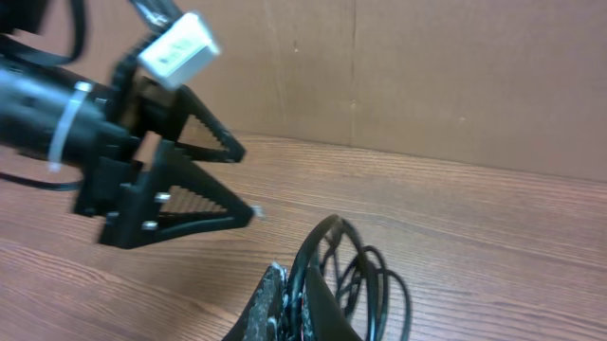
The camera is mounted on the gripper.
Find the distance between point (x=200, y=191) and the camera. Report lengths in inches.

I'd say 7.1 in.

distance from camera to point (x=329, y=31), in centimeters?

Approximately 48.4 cm.

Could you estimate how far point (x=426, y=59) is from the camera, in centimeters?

Roughly 47.2 cm from the viewpoint.

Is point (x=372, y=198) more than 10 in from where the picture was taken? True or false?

True

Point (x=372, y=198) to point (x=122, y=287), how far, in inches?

Straight line: 18.7 in.

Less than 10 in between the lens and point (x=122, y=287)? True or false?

False

